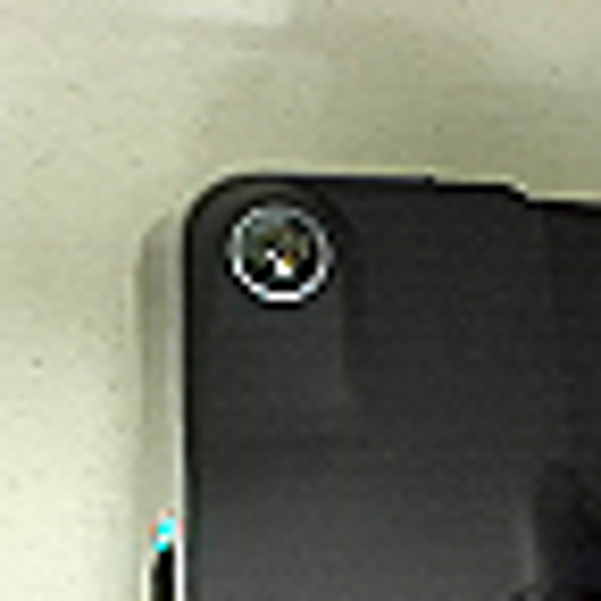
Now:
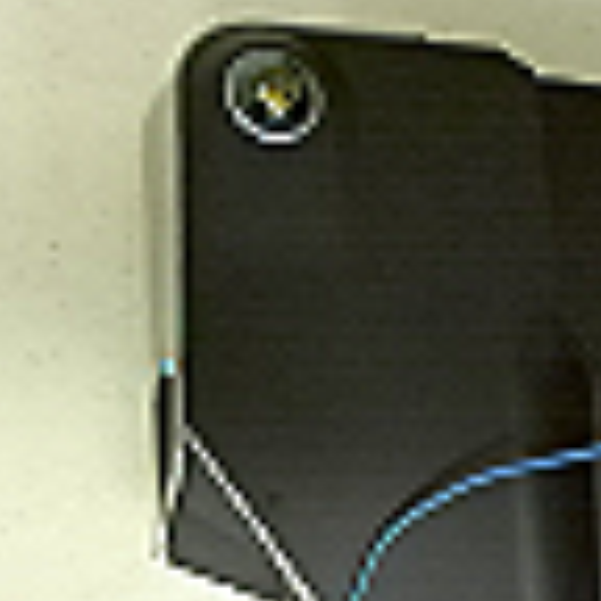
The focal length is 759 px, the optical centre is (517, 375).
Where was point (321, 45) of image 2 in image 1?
[329, 195]
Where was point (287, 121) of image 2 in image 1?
[294, 279]
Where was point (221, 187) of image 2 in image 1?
[225, 350]
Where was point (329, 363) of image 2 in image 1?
[339, 531]
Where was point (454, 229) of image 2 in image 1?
[464, 379]
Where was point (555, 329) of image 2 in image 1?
[568, 480]
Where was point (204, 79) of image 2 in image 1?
[207, 237]
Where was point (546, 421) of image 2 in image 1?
[563, 581]
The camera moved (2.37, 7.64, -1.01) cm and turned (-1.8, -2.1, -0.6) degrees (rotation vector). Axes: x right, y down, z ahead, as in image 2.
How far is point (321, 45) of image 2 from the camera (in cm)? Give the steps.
In image 1: (329, 195)
Lens distortion: small
Corrected for the turn = (329, 195) rotated by (1.8, 2.1, 0.6) degrees = (359, 169)
Parallax in y = 169 - 45 = 124 px
Pixels from centre = 169 - 375 = -206 px
Depth = (focal length × move down - pixels from centre × move ahead) / parallax = (759 × 7.64 - (-206) × (-1.01)) / 124 = (5798.76 - 208.06) / 124 = 5590.7 / 124 = 45.1 cm
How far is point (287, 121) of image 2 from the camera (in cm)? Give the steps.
In image 1: (294, 279)
Lens distortion: small
Corrected for the turn = (294, 279) rotated by (1.8, 2.1, 0.6) degrees = (324, 254)
Parallax in y = 254 - 121 = 133 px
Pixels from centre = 254 - 375 = -121 px
Depth = (focal length × move down - pixels from centre × move ahead) / parallax = (759 × 7.64 - (-121) × (-1.01)) / 133 = (5798.76 - 122.21) / 133 = 5676.55 / 133 = 42.7 cm
